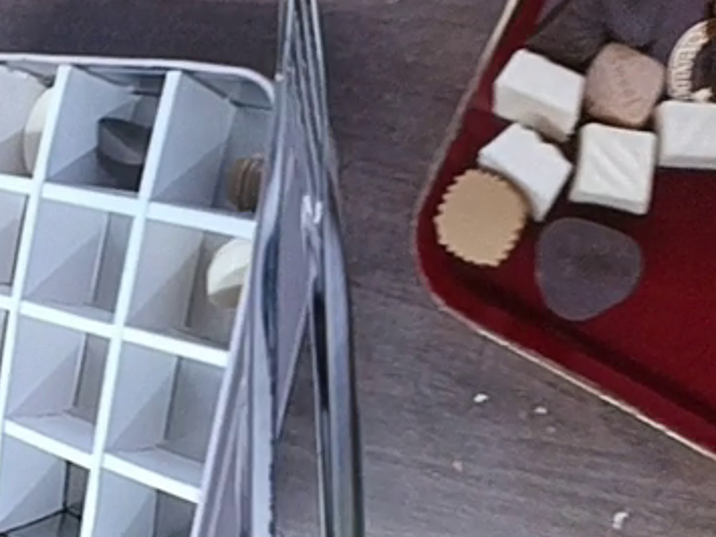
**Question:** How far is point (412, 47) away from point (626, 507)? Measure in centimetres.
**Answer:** 18.1 centimetres.

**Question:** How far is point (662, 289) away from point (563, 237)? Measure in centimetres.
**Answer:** 4.4 centimetres.

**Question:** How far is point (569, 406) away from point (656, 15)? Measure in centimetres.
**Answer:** 13.7 centimetres.

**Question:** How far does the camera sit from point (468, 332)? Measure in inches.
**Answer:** 9.2 inches.

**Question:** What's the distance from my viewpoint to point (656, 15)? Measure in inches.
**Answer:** 8.1 inches.

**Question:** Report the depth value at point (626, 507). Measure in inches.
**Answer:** 8.6 inches.

